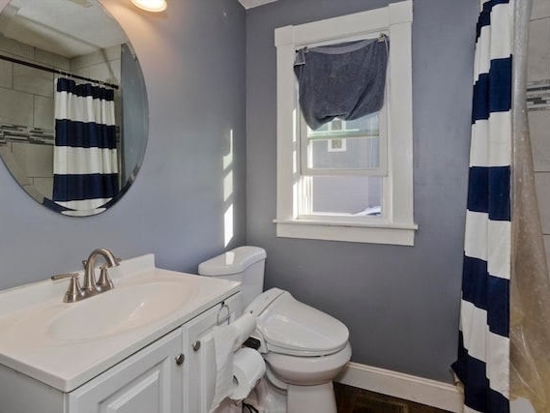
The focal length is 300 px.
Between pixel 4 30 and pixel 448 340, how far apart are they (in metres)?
2.22

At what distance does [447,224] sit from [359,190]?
52 centimetres

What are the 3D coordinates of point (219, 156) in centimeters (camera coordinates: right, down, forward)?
(-32, -29, 177)

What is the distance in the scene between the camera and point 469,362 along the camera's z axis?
1.38 m

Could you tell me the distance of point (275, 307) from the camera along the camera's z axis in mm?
1553

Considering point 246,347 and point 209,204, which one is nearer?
point 246,347

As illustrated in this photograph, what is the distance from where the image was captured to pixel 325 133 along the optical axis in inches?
74.9

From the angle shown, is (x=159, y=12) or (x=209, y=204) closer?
(x=159, y=12)

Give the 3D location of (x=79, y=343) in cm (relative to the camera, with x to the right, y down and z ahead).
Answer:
(-44, 31, 68)

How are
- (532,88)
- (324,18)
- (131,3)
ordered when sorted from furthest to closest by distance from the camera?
(324,18) → (532,88) → (131,3)

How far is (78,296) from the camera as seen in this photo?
37.1 inches

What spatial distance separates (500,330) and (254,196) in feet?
4.75

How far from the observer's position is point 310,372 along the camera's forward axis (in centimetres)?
132

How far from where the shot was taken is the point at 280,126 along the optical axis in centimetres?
193

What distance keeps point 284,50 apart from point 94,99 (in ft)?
4.07

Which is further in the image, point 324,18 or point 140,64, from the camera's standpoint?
point 324,18

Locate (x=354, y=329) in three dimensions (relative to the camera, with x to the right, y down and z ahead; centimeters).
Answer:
(48, 74, 180)

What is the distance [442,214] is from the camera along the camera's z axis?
1611 millimetres

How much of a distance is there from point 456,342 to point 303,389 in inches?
34.0

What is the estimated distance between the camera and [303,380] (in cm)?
136

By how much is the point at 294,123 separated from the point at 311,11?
69cm

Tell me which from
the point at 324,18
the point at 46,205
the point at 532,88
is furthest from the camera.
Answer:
the point at 324,18

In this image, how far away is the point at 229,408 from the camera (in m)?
1.13
